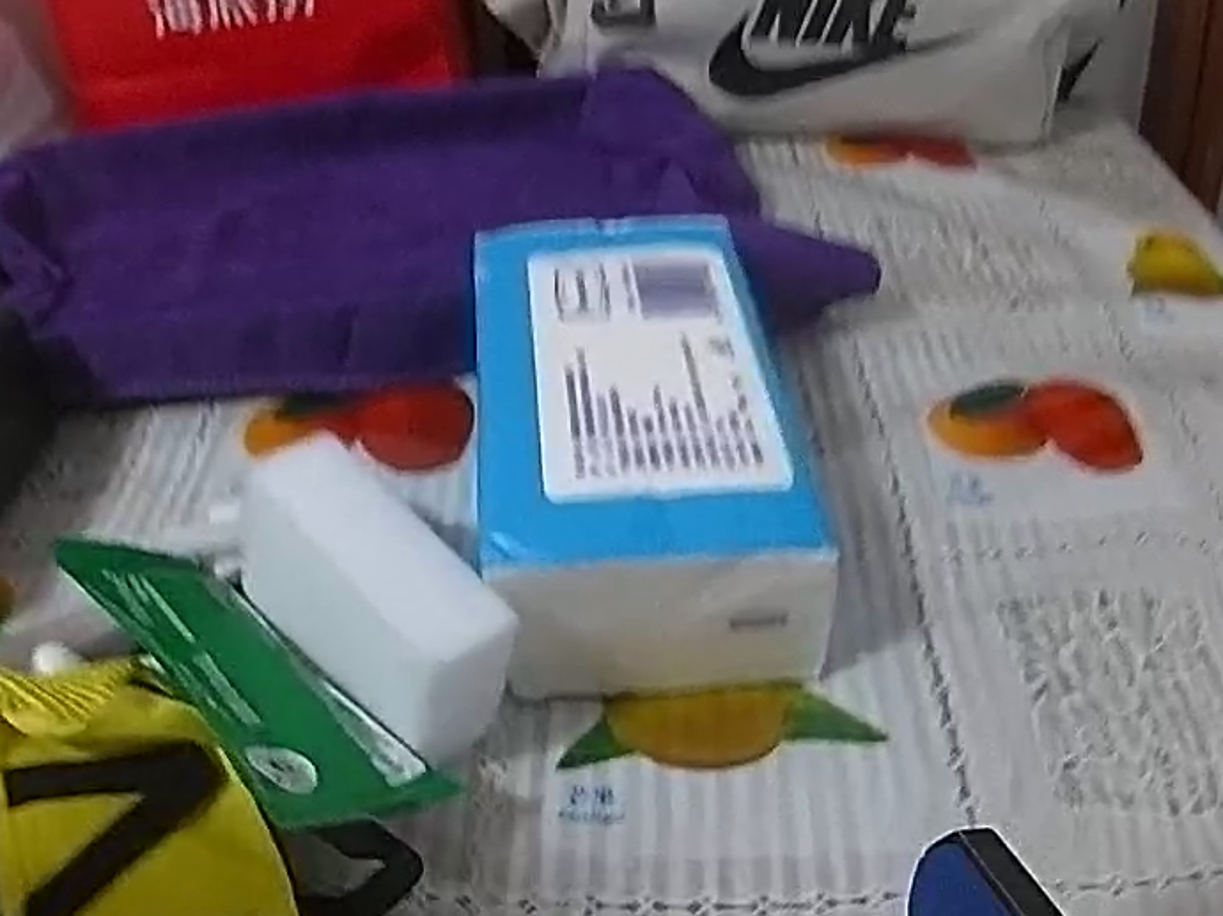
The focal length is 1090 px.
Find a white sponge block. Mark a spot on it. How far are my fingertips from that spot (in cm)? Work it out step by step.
Where the fingertips would meet: at (458, 818), depth ≈ 12.9 cm
White sponge block: at (371, 596), depth ≈ 25.7 cm
Ahead = object depth − fingertip depth = 25.7 − 12.9 = 12.8 cm
Right of the fingertips ≈ -1.9 cm
Down from the fingertips ≈ -1.8 cm
Distance = √(ahead² + right² + down²) = √(12.8² + (-1.9)² + (-1.8)²) = 13.1 cm
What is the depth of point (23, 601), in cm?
34.7
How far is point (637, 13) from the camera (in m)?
0.50
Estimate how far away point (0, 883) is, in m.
0.22
